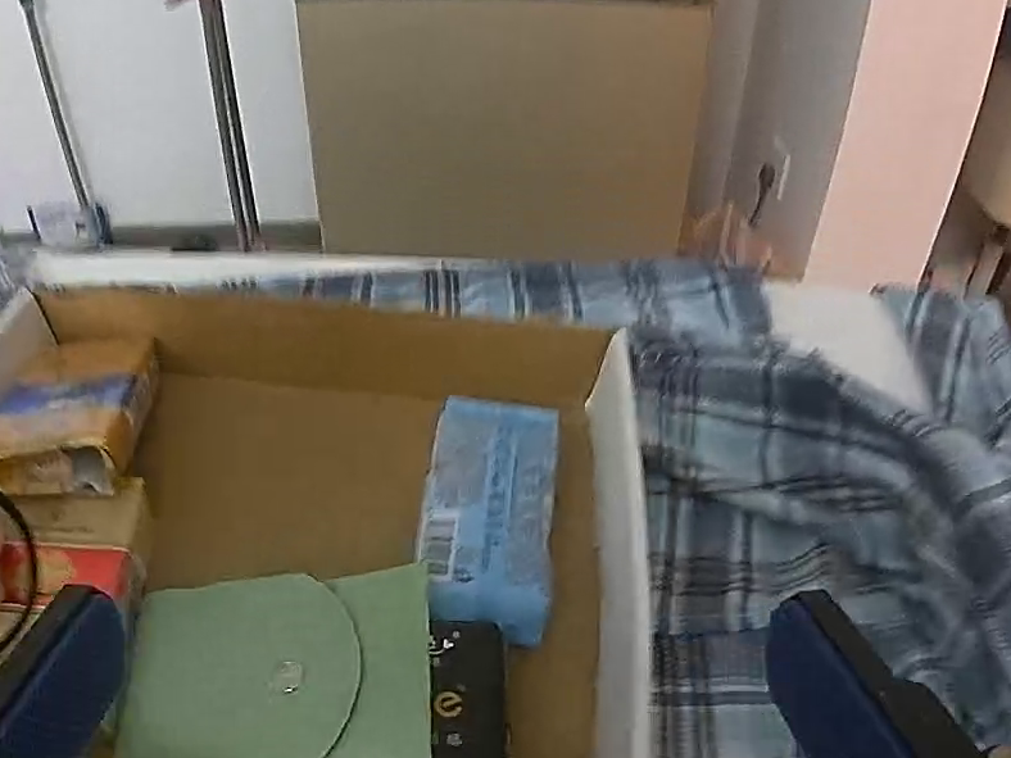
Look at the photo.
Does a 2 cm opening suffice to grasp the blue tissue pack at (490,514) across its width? nope
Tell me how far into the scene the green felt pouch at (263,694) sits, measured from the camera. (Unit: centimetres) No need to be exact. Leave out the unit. 20
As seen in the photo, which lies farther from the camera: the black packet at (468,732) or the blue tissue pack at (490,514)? blue tissue pack
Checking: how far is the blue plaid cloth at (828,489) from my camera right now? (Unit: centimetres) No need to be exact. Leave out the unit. 26
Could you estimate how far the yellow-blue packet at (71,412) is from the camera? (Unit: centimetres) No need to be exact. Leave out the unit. 25
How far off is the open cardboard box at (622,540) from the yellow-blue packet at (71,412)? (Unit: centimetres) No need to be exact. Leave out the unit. 19
